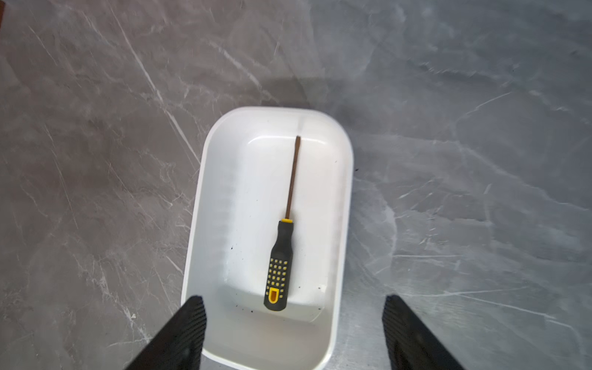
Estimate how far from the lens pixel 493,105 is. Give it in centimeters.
26.8 cm.

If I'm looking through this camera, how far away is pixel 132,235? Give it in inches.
14.7 in.

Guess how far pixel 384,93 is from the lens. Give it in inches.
11.7 in.

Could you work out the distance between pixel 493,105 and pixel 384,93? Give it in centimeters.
11.7 cm.

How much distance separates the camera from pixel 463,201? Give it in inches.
10.6 in.

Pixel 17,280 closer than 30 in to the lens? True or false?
True.

